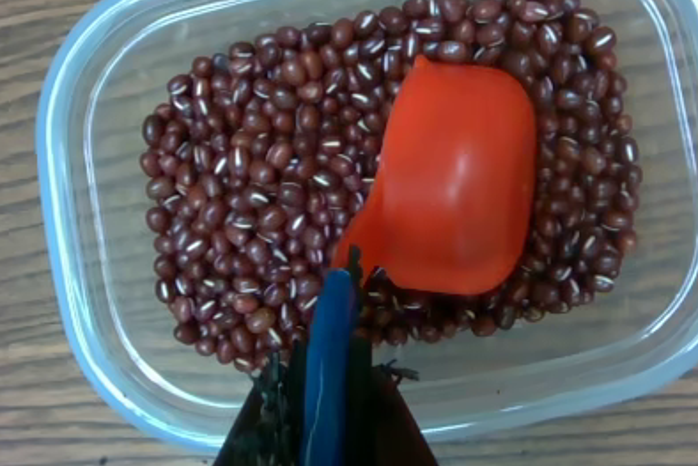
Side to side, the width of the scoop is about 0.039 meters.
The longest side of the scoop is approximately 0.057 meters.
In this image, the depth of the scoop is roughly 0.134 meters.
